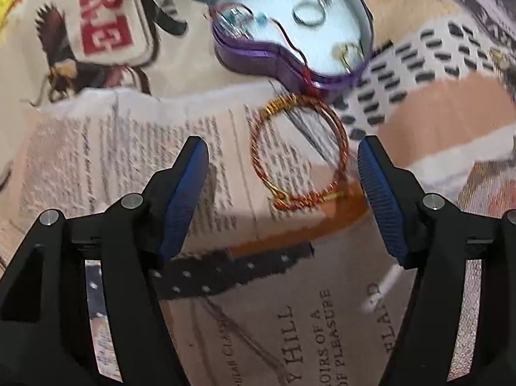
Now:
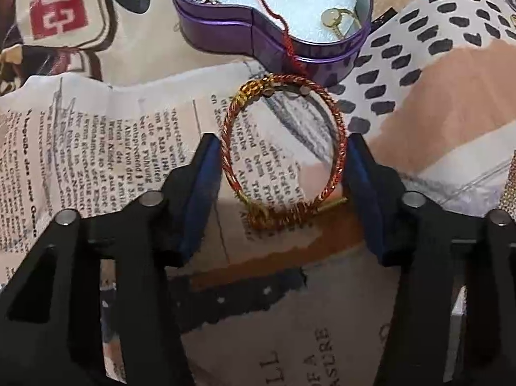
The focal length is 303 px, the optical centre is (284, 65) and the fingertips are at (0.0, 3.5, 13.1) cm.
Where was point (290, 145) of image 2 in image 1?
[304, 148]
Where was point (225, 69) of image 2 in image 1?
[253, 87]
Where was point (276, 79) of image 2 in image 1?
[295, 99]
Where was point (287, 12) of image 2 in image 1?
[304, 45]
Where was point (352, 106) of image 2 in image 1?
[353, 119]
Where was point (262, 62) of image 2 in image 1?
[283, 83]
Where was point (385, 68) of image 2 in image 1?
[380, 89]
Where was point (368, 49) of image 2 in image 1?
[367, 74]
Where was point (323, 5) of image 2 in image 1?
[333, 38]
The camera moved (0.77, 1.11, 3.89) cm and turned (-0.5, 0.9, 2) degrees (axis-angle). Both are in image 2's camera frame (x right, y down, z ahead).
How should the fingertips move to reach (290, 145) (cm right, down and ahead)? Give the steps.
Match in image 1: (304, 148)
Lens distortion: too large to triangulate
Depth ≈ 12.3 cm
Right of the camera = (x - centre x) * depth / focal length = (290 - 284) * 12.3 / 303 = 0.2 cm
Down from the camera = (y - centre y) * depth / focal length = (145 - 65) * 12.3 / 303 = 3.2 cm
Offset = (right, down, depth) - fingertips = (0.2, 3.2, 12.3) - (0.0, 3.5, 13.1) = (0.2, -0.3, -0.8) cm
Between the fingers? yes
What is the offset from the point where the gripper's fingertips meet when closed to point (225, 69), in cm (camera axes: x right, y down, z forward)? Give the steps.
Match in image 1: (253, 87)
Lens distortion: small
Without the rotation = (253, 87) rotated by (0.5, -0.9, -2) degrees = (249, 86)
Disparity in x = 249 - 225 = 24 px
Pixels from centre = 249 - 284 = -35 px
Depth = (focal length * move right - pixels from centre * move ahead) / disparity = (303 * 0.77 - (-35) * 3.89) / 24 = (233.31 - (-136.15)) / 24 = 369.46 / 24 = 15.4 cm
Right of the camera = (x - centre x) * depth / focal length = (225 - 284) * 15.4 / 303 = -3.0 cm
Down from the camera = (y - centre y) * depth / focal length = (69 - 65) * 15.4 / 303 = 0.2 cm
Offset = (right, down, depth) - fingertips = (-3.0, 0.2, 15.4) - (0.0, 3.5, 13.1) = (-3.0, -3.3, 2.3) cm
Between the fingers? no
